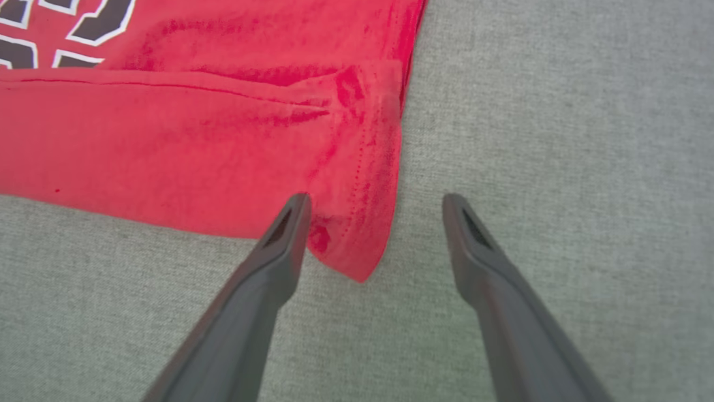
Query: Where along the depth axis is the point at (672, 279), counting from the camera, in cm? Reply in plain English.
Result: The camera is separated from the point at (672, 279) by 12.9 cm.
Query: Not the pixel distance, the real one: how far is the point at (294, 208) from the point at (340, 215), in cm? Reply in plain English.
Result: The distance separating the point at (294, 208) and the point at (340, 215) is roughly 3.4 cm.
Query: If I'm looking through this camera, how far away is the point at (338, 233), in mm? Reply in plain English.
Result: From where the picture was taken, the point at (338, 233) is about 131 mm away.
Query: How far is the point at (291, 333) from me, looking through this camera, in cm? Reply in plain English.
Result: The z-distance from the camera to the point at (291, 333) is 13.9 cm.
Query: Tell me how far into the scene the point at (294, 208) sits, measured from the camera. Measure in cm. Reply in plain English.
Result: The camera is separated from the point at (294, 208) by 9.8 cm.
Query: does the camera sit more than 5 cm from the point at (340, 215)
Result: Yes
